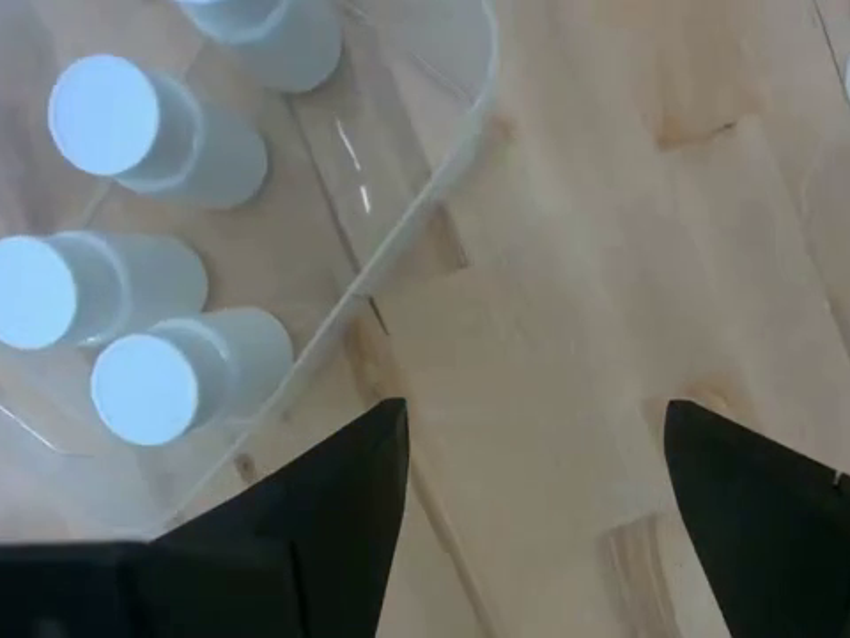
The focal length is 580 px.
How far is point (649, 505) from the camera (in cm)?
26.0
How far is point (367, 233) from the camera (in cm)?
25.4
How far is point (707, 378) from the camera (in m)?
0.253
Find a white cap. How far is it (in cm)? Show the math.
Position in the image: (105, 108)
Opposite edges: (104, 55), (104, 176)
Size in pixels = 176 - 55 = 121 px
Physical size ~ 3.6 cm
Distance from the camera = focal length * physical size / size in pixels = 580 * 3.6 / 121 = 17.3 cm
